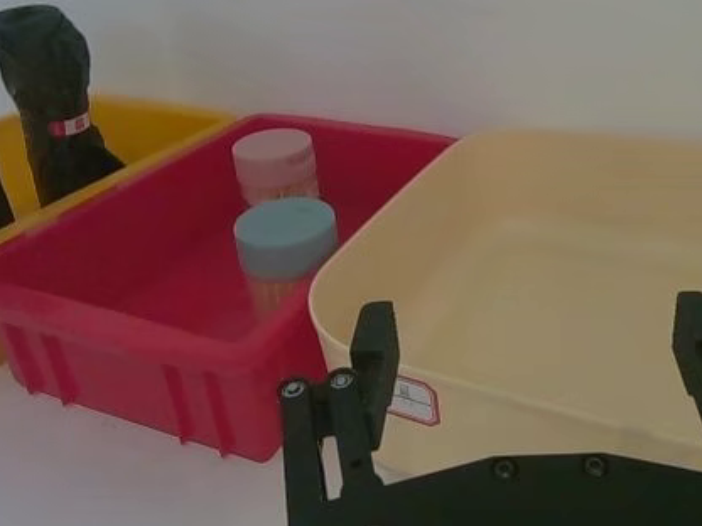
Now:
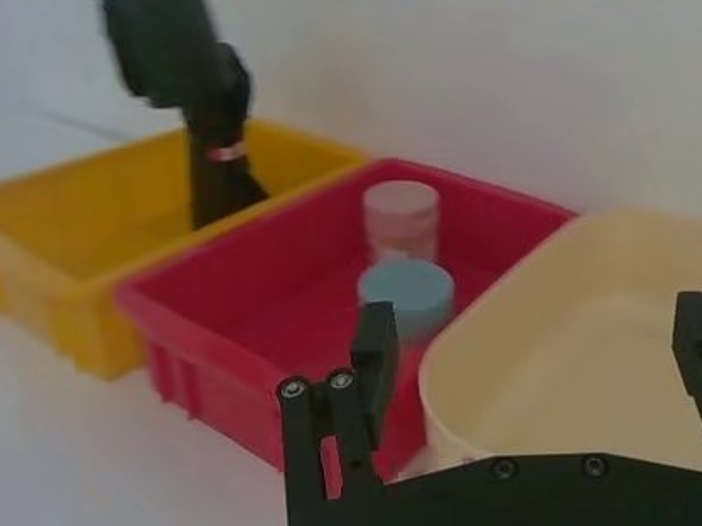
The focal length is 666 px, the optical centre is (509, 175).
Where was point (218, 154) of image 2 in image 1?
[61, 128]
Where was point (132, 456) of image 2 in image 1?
[3, 451]
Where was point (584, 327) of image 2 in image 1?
[478, 249]
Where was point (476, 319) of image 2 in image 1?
[363, 244]
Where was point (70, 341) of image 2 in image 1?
out of view
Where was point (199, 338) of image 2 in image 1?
[61, 308]
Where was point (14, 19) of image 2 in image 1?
out of view
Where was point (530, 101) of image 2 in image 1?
[394, 33]
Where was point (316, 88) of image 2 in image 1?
[164, 50]
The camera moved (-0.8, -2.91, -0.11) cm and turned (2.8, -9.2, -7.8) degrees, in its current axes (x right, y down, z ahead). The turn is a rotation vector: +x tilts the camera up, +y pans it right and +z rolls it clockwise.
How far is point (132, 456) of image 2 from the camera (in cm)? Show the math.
In image 1: (3, 451)
Lens distortion: small
Corrected for the turn = (3, 451) rotated by (-2.8, 9.2, 7.8) degrees = (117, 400)
Shift in y = 400 - 456 = -56 px
Pixels from centre = 400 - 175 = 225 px
Depth = (focal length * move down - pixels from centre * move ahead) / shift = (666 * (-2.91) - 225 * (-0.11)) / (-56) = (-1938.06 - (-24.75)) / (-56) = -1913.31 / (-56) = 34.2 cm
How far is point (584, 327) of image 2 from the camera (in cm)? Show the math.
In image 1: (478, 249)
Lens distortion: small
Corrected for the turn = (478, 249) rotated by (-2.8, 9.2, 7.8) degrees = (573, 285)
Shift in y = 285 - 327 = -42 px
Pixels from centre = 285 - 175 = 110 px
Depth = (focal length * move down - pixels from centre * move ahead) / shift = (666 * (-2.91) - 110 * (-0.11)) / (-42) = (-1938.06 - (-12.1)) / (-42) = -1925.96 / (-42) = 45.9 cm
